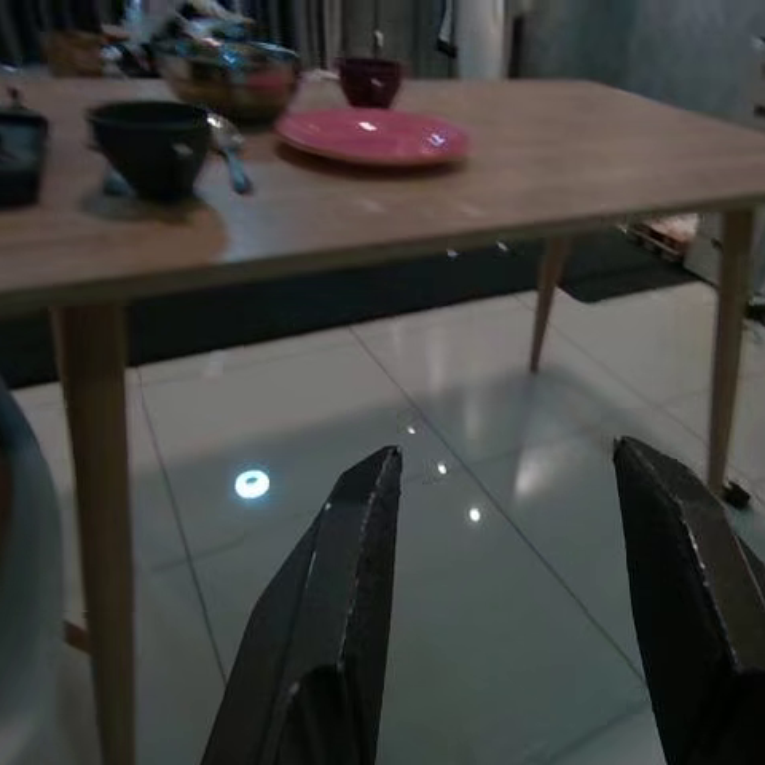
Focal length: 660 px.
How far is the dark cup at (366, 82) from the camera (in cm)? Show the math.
Physical span ≈ 7.8 cm
Edges: (341, 82), (400, 82)
Apparent span = 400 - 341 = 59 px
Distance from the camera = focal length * physical span / apparent span = 660 * 7.8 / 59 = 87.3 cm
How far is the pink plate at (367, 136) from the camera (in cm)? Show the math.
Physical span ≈ 20.5 cm
Edges: (276, 130), (467, 143)
Apparent span = sqrt((467 - 276)^2 + (143 - 130)^2) = 191 px
Distance from the camera = focal length * physical span / apparent span = 660 * 20.5 / 191 = 70.8 cm
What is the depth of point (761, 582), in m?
0.076
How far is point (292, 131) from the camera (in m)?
0.697
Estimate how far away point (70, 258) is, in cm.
43.5
